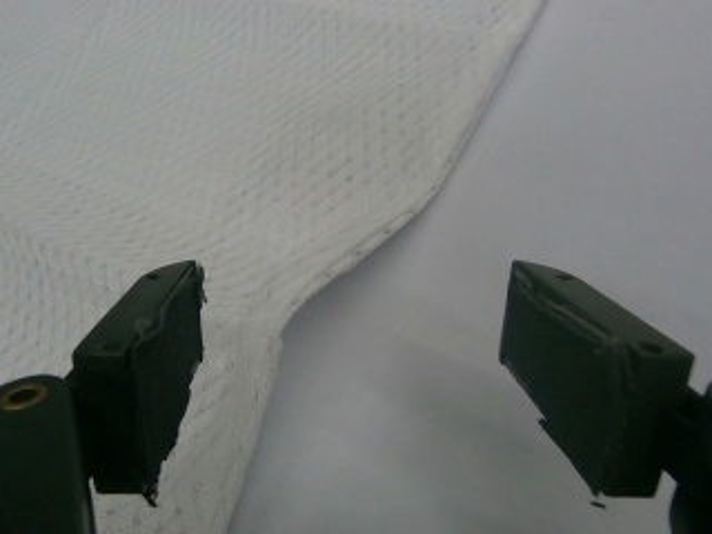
Of the surface at x=550, y=294 and the surface at x=381, y=268, the one in front from the camera's view is the surface at x=550, y=294.
In the comparison between the surface at x=141, y=319 and the surface at x=455, y=341, the closer to the camera is the surface at x=141, y=319.
The distance of the surface at x=294, y=285 from the surface at x=141, y=319 is about 0.088 m.
